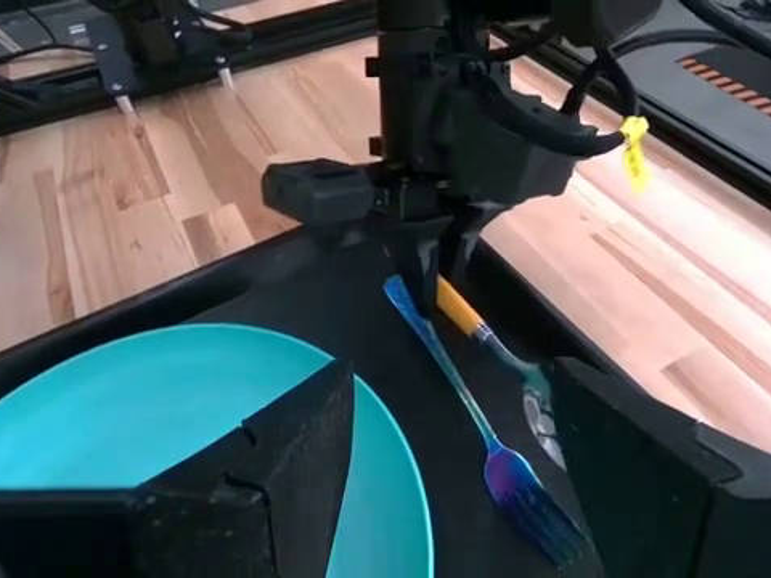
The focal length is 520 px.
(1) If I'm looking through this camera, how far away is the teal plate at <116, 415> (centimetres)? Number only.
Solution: 29.9
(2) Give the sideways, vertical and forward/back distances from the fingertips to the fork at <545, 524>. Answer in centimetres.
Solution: 5.8 right, 14.7 down, 10.8 forward
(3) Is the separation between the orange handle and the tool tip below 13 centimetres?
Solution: No.
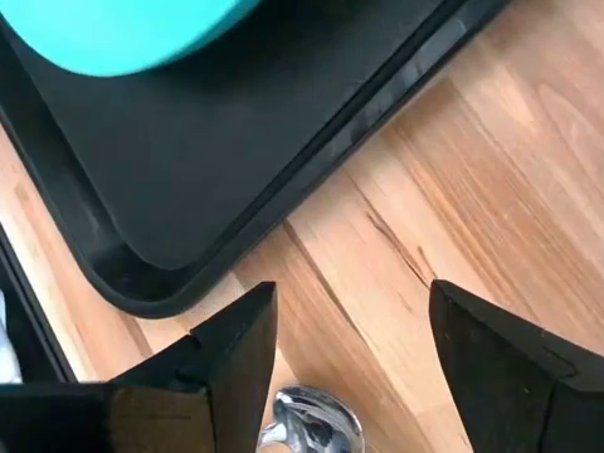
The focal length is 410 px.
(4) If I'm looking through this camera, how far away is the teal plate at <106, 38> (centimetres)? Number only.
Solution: 19.4
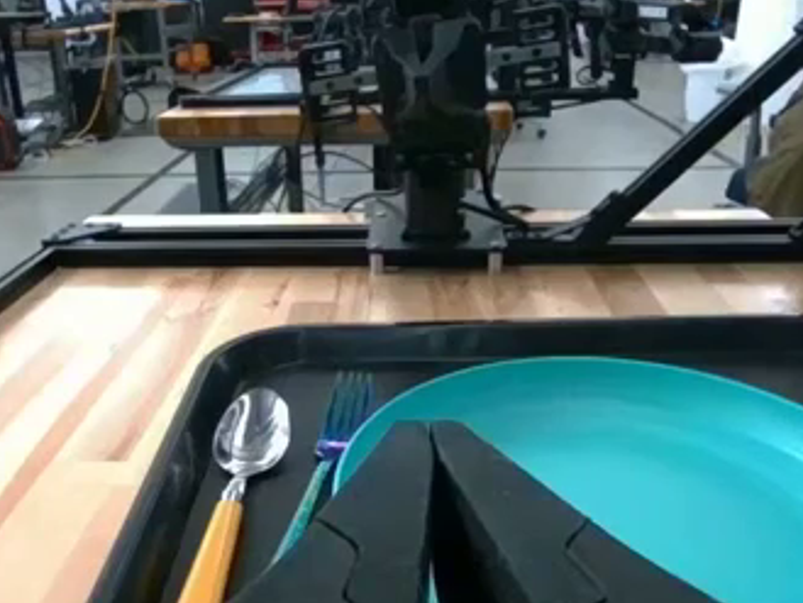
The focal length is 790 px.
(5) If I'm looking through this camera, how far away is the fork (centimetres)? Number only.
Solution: 51.3
